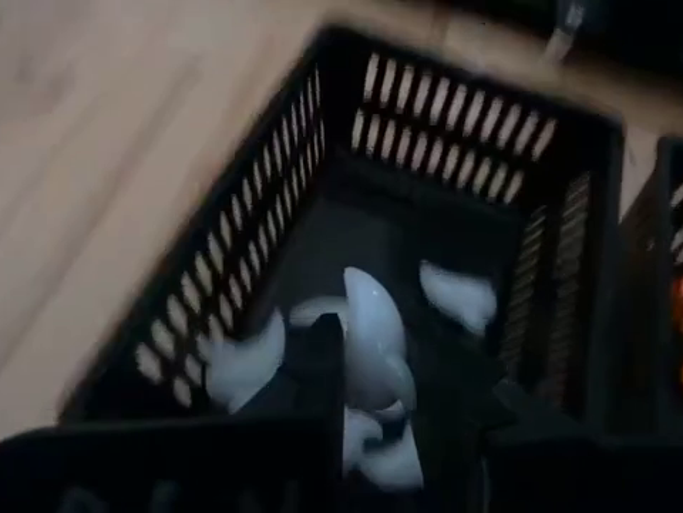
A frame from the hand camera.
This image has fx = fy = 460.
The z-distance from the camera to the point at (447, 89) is 0.18m.
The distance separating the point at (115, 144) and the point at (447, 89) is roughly 0.14m.
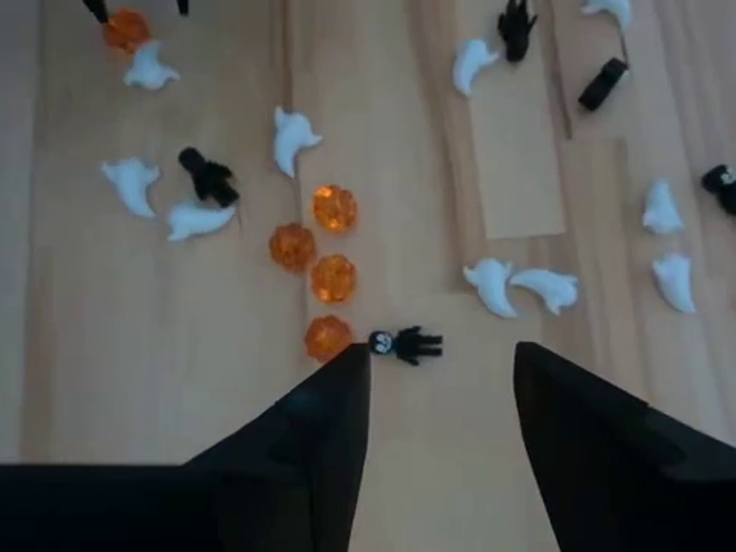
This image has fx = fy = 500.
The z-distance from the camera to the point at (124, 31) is 0.27m.
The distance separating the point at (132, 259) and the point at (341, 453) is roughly 0.21m.
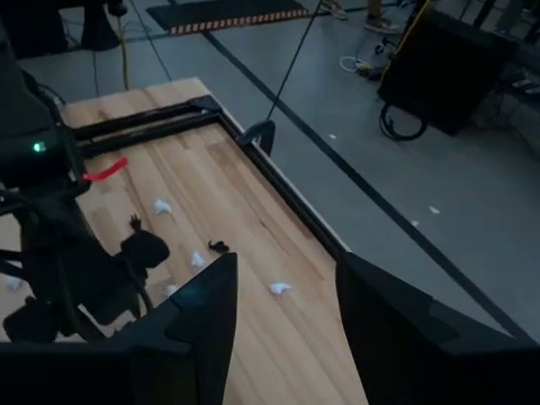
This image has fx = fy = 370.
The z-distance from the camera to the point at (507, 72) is 2.45m.
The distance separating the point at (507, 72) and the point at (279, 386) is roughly 2.72m.
